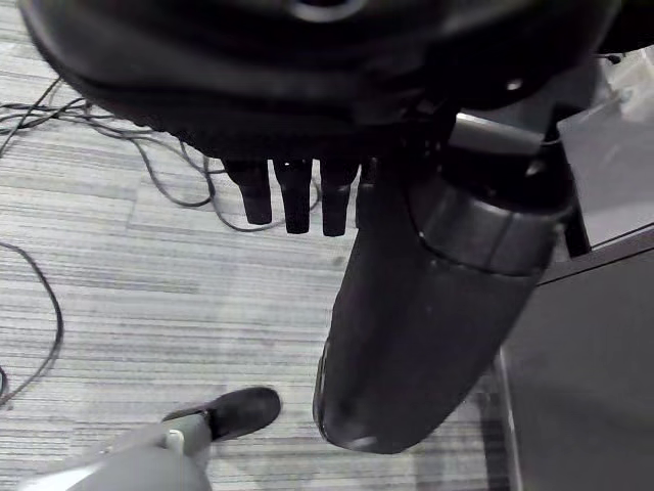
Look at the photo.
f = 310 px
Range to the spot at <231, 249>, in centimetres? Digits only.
62.2

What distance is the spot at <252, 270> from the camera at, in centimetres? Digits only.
61.7

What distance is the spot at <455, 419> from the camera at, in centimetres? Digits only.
62.0

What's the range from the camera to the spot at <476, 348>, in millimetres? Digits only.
63

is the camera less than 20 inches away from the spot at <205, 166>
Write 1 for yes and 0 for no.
0

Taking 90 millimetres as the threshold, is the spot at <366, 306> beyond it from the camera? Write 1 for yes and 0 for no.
0

